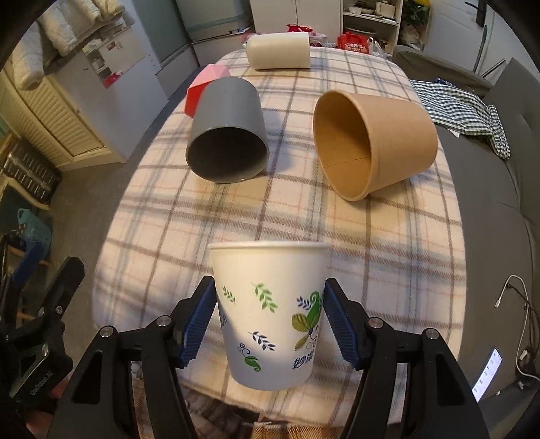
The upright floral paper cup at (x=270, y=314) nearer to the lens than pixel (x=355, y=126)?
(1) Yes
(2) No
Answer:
1
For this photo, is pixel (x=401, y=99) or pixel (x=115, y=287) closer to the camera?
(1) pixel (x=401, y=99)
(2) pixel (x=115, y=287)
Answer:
2
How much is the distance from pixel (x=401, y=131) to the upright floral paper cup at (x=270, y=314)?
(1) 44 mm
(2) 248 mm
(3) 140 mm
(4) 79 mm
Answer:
3
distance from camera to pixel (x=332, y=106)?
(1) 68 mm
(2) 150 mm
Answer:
2
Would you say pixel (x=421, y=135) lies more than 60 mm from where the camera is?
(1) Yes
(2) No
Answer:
1
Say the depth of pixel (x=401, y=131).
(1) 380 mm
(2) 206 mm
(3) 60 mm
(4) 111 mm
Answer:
4
